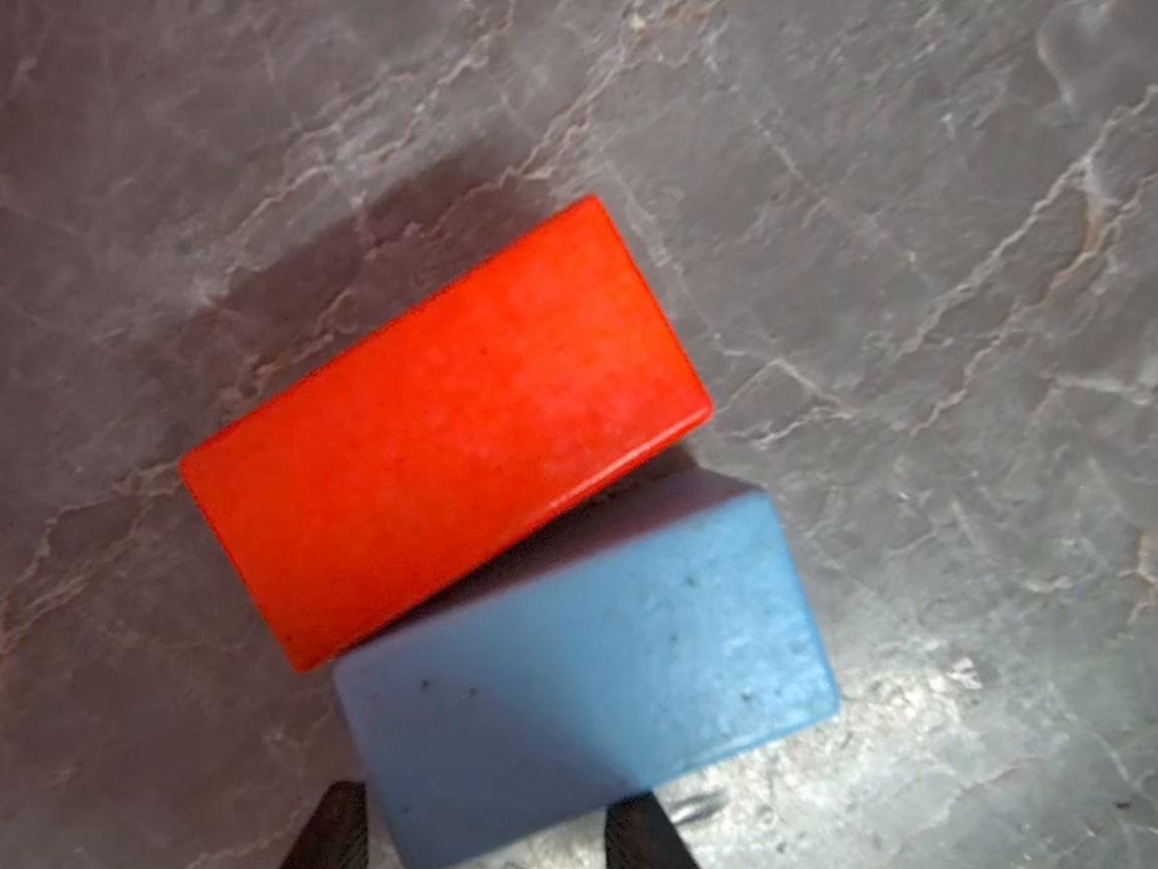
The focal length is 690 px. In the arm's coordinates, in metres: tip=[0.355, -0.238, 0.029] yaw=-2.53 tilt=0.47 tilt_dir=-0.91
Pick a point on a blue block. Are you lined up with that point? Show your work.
Blue block: at (581, 666)
Going straight down, the gripper lands at: (487, 812)
Gap right in the picture: about 0.011 m
Gap up in the picture: about 0.023 m
Picture right, in the arm's axes = (cos(yaw), sin(yaw)) = (cos(-2.53), sin(-2.53)) = (-0.819, -0.574)
Picture up, in the arm's axes = (-sin(yaw), cos(yaw)) = (0.574, -0.819)
Move = gap right * picture right + gap up * picture up = 0.011 * (-0.819, -0.574) + 0.023 * (0.574, -0.819) = (0.004, -0.025) m
New position = tip + move = (0.355, -0.238) + (0.004, -0.025) = (0.359, -0.263) m
Length of the move = sqrt(0.004^2 + (-0.025)^2) = 0.025 m
Lined up (within 0.02 m)? 0.025 >= 0.02, so no
